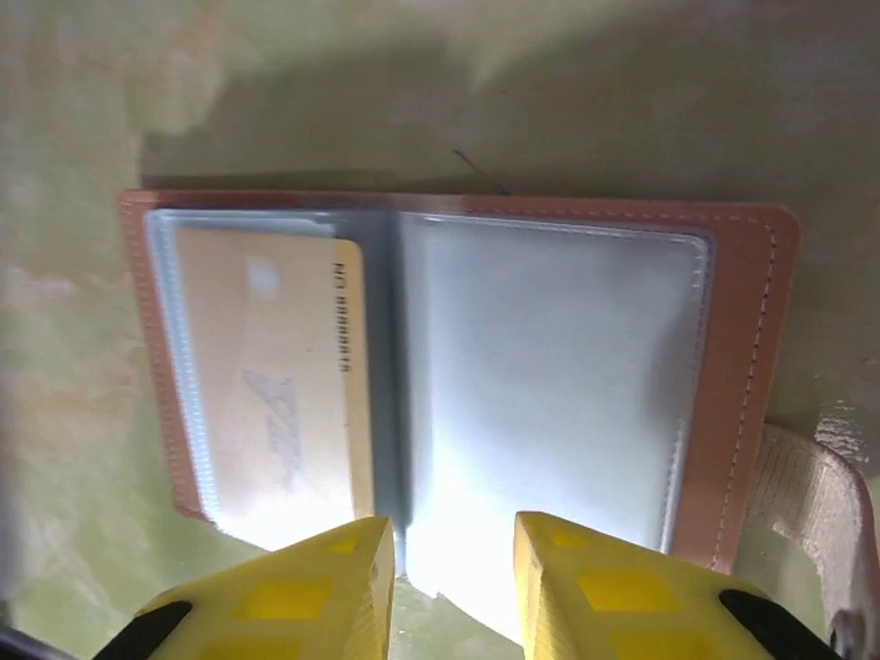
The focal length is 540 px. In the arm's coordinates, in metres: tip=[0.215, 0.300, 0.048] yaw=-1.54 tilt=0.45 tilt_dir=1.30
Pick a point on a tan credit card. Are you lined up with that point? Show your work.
Tan credit card: pixel (275, 404)
Going straight down, the gripper lands at: (501, 467)
Offset right in the picture ≈ -0.057 m
Offset up in the picture ≈ 0.007 m
Picture right, in the arm's axes = (cos(yaw), sin(yaw)) = (cos(-1.54), sin(-1.54)) = (0.031, -1.000)
Picture up, in the arm's axes = (-sin(yaw), cos(yaw)) = (1.000, 0.031)
Move = offset right × picture right + offset up × picture up = -0.057 × (0.031, -1.000) + 0.007 × (1.000, 0.031) = (0.005, 0.057) m
Goal = tip + move = (0.215, 0.300) + (0.005, 0.057) = (0.220, 0.357) m
Distance to move = √(0.005² + 0.057²) = 0.057 m
Lined up (within 0.02 m)? 0.057 ≥ 0.02, so no
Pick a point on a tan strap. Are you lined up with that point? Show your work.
Tan strap: pixel (824, 484)
Going straight down, the gripper lands at: (501, 467)
Offset right in the picture ≈ 0.060 m
Offset up in the picture ≈ 0.002 m
Picture right, in the arm's axes = (cos(yaw), sin(yaw)) = (cos(-1.54), sin(-1.54)) = (0.031, -1.000)
Picture up, in the arm's axes = (-sin(yaw), cos(yaw)) = (1.000, 0.031)
Move = offset right × picture right + offset up × picture up = 0.060 × (0.031, -1.000) + 0.002 × (1.000, 0.031) = (0.004, -0.060) m
Goal = tip + move = (0.215, 0.300) + (0.004, -0.060) = (0.219, 0.240) m
Distance to move = √(0.004² + (-0.060)²) = 0.060 m
Lined up (within 0.02 m)? 0.060 ≥ 0.02, so no
